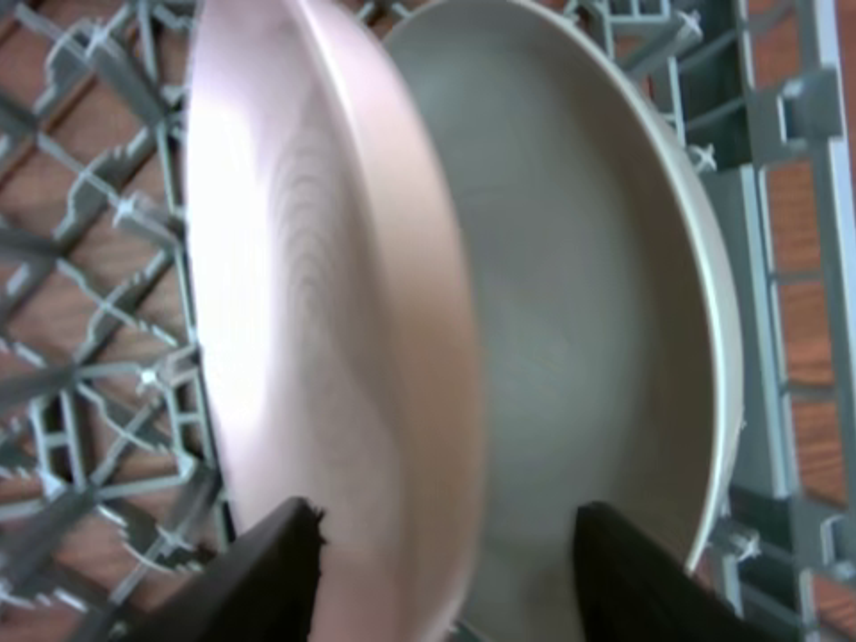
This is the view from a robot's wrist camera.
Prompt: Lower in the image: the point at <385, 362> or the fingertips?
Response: the fingertips

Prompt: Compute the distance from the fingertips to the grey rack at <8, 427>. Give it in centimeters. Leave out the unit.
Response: 23.1

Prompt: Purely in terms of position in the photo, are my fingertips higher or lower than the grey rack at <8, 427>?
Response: lower

